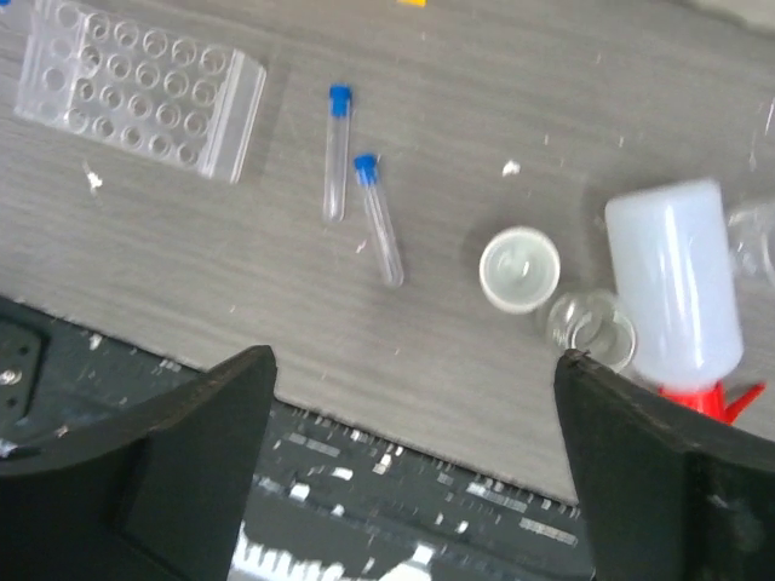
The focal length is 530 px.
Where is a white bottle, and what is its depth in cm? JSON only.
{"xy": [664, 220], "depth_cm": 26.7}
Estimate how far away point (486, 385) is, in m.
0.342
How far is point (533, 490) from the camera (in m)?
0.348
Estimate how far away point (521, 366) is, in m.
0.338
